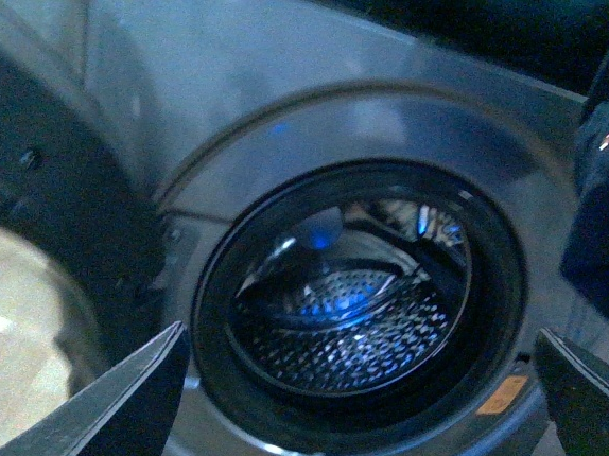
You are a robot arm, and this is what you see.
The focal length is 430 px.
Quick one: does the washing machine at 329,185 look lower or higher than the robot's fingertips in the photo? higher
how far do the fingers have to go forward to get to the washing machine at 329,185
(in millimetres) around 272 mm
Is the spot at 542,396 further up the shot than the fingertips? no
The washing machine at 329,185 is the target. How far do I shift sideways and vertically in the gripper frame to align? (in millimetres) 2 mm right, 57 mm down
